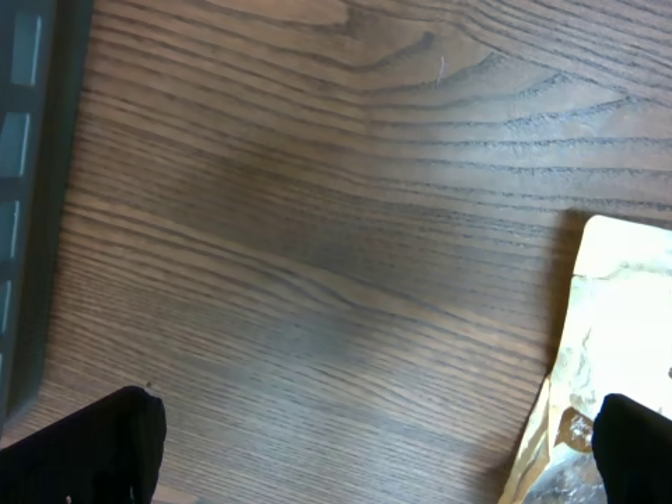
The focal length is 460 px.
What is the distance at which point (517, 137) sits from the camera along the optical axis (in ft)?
0.679

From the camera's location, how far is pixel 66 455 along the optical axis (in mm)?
73

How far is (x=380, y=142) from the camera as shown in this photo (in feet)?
0.712

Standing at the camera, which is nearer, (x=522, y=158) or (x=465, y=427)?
(x=522, y=158)

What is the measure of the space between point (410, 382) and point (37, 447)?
0.197 metres

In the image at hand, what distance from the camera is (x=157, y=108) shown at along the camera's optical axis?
23.0 cm

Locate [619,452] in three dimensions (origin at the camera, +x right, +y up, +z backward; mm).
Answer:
(54, -39, -82)

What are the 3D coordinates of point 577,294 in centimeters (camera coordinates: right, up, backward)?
(10.8, -1.9, -19.4)

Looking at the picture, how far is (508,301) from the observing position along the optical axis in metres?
0.225

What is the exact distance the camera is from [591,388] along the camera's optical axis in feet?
0.666

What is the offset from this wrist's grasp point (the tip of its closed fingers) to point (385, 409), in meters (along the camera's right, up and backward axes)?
(0.020, -0.053, -0.154)

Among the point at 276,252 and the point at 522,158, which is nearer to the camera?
the point at 522,158

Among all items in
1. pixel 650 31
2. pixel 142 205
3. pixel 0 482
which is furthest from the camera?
pixel 142 205

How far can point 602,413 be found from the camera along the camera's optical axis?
8.9 centimetres

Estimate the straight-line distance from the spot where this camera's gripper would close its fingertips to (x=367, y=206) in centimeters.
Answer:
14.2

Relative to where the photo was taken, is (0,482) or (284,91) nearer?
(0,482)

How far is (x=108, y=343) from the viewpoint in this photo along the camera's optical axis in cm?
26.5

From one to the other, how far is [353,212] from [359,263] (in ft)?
0.087

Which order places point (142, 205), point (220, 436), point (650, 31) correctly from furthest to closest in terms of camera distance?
point (220, 436) > point (142, 205) > point (650, 31)

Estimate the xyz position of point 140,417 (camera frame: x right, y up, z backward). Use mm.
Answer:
(-40, -34, -96)

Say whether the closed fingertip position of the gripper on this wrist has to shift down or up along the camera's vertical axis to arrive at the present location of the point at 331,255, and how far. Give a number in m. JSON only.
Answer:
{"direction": "up", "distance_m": 0.032}

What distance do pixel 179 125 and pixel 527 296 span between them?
0.632ft

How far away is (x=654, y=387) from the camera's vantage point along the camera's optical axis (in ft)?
0.606

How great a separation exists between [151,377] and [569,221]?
239 mm

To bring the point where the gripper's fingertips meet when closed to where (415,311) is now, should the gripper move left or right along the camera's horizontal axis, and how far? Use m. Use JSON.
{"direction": "right", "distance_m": 0.034}

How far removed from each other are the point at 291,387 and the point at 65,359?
5.18 inches

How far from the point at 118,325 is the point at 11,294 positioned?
0.059 m
